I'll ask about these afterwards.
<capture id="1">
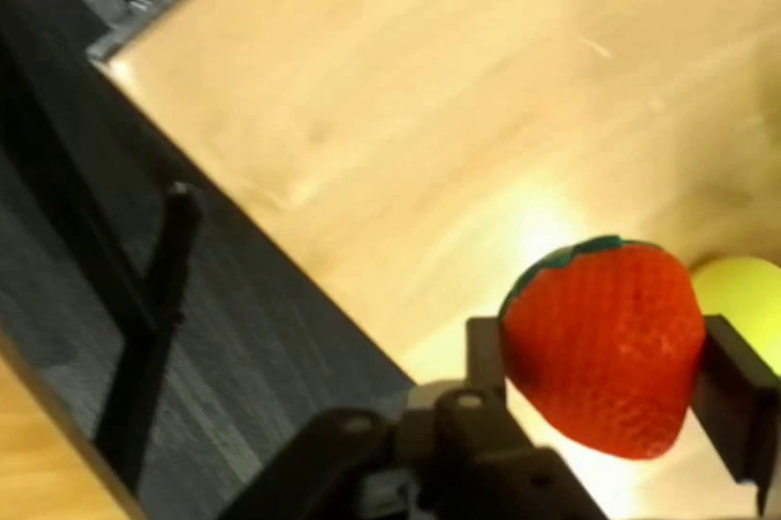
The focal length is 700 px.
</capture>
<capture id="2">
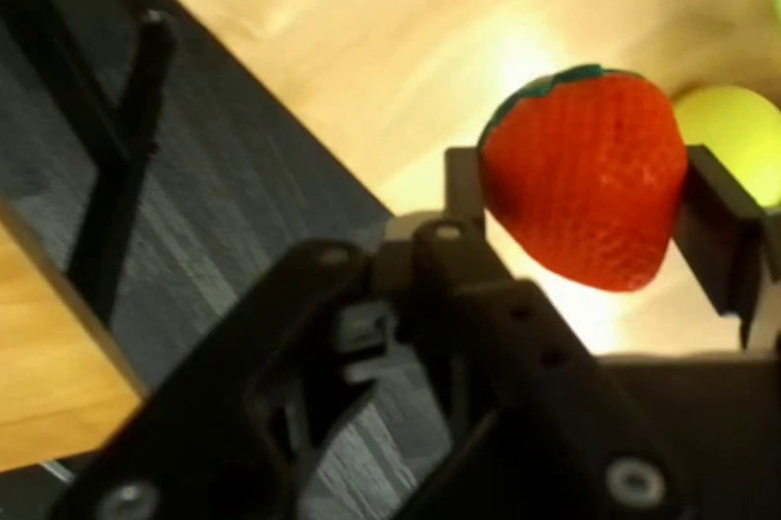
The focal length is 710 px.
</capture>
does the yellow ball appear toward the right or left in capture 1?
right
